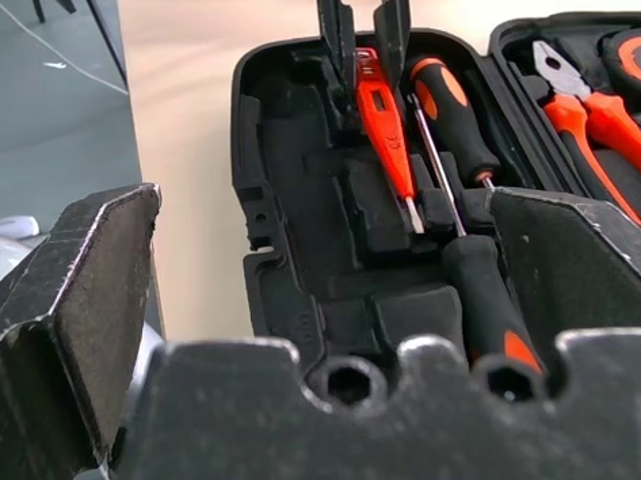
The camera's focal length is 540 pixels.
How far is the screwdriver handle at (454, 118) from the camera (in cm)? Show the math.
True size ≈ 2.3 cm
Edge pixels: (431, 131), (472, 110)
Apparent size = √((472 - 431)² + (131 - 110)²) = 46 px
Depth = focal length · true size / apparent size = 540 · 2.3 / 46 = 27.0 cm
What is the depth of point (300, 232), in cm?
25.5
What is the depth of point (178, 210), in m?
0.272
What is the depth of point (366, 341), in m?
0.211
